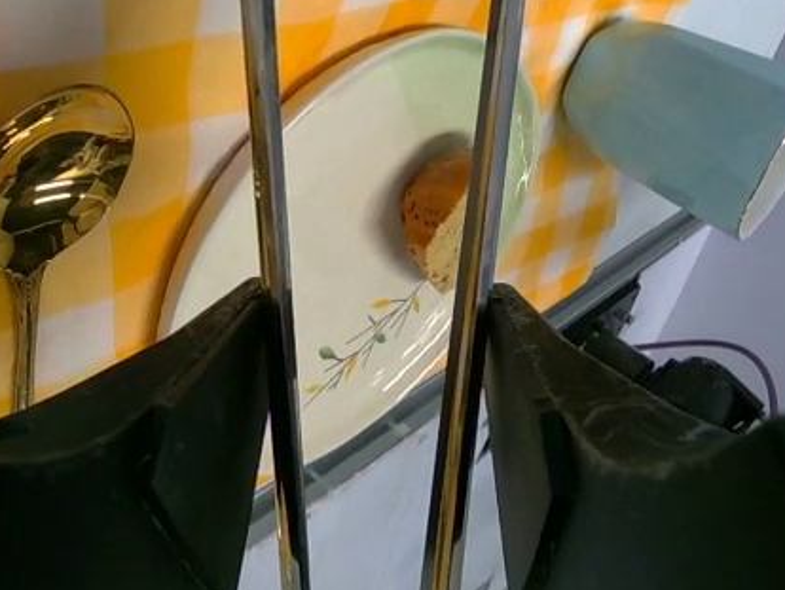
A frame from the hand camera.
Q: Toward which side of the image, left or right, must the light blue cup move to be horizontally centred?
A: Left
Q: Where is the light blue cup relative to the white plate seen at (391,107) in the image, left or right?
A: Right
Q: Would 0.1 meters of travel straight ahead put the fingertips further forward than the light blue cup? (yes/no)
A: No
